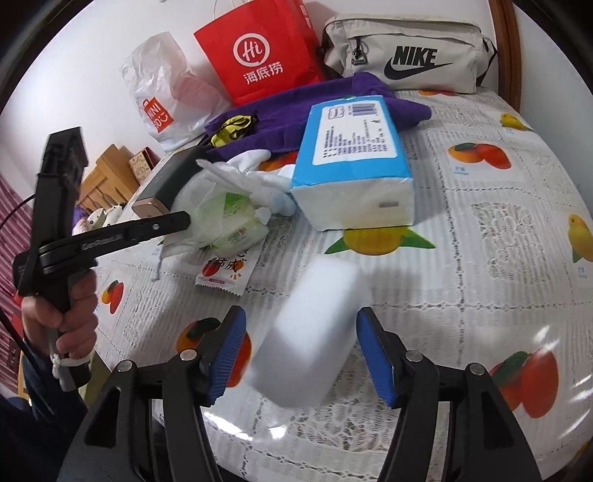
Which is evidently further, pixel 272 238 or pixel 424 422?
pixel 272 238

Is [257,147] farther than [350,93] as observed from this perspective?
No

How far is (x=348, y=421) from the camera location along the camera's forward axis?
4.29 inches

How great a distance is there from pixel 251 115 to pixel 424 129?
1.065ft

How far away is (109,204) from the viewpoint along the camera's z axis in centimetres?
105.5

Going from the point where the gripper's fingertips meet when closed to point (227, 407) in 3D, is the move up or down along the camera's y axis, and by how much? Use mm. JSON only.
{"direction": "down", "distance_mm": 79}

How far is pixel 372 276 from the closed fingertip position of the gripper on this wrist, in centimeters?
6.2

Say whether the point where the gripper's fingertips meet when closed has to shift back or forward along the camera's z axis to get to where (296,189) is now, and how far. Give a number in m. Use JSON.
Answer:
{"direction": "forward", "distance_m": 0.032}

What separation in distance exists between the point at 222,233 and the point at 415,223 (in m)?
0.167

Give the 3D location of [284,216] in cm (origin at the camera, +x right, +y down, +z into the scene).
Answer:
(-1.7, -3.6, 22.6)

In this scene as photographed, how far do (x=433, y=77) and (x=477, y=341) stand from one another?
45.0 cm

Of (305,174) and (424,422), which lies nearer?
(424,422)

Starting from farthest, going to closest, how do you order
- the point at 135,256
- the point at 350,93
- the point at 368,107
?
the point at 350,93 → the point at 135,256 → the point at 368,107

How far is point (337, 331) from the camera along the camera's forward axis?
0.108 meters

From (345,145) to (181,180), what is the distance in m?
0.223

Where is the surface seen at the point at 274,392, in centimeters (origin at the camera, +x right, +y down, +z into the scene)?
(-1.4, 7.0, 9.8)

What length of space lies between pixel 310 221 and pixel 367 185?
60 millimetres

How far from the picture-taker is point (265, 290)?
0.184 meters

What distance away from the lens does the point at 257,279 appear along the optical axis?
19.3 cm

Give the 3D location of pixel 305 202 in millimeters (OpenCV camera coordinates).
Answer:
(3, -38, 172)

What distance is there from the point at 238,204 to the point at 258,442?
0.200m

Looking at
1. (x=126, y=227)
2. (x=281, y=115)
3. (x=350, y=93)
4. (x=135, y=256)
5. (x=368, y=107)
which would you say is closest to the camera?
(x=126, y=227)

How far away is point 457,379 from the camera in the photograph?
0.059 metres

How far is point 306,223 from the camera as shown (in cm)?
21.2

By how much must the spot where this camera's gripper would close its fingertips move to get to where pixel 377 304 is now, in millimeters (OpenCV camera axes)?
(50, -1, 18)

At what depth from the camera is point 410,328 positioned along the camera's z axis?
13.0 cm

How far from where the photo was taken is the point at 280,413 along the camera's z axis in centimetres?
12.4
